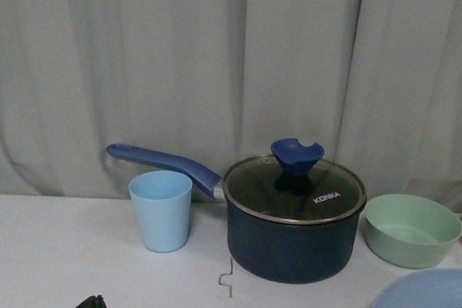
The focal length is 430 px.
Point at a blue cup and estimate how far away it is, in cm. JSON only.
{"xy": [168, 187], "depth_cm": 56.1}
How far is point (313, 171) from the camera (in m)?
0.540
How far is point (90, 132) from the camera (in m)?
0.575
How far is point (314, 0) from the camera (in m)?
0.475
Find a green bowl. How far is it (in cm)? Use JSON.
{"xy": [411, 230], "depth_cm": 60.0}
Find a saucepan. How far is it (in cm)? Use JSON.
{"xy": [272, 218], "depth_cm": 45.8}
